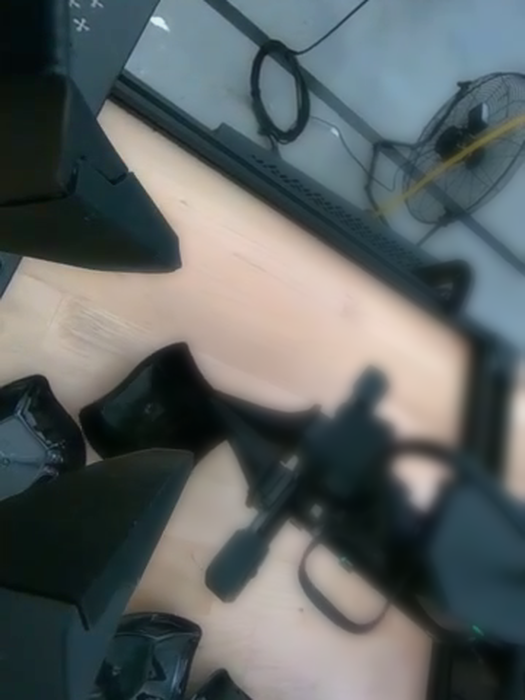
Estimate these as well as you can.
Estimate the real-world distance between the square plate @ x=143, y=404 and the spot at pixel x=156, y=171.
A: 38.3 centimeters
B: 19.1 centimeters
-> B
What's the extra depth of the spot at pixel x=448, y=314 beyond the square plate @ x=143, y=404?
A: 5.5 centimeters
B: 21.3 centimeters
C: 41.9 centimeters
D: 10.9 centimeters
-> B
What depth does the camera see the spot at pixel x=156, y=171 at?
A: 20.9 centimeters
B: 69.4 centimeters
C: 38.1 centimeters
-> C
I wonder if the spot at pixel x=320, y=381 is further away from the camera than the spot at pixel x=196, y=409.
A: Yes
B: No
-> A
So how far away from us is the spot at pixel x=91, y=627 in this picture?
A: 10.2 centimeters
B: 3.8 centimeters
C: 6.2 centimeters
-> C
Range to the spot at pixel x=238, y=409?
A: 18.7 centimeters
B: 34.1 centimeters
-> B
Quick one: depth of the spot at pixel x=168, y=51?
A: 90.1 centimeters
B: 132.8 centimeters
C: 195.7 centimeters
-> B
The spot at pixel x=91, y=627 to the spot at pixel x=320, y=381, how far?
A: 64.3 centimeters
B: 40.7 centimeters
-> B
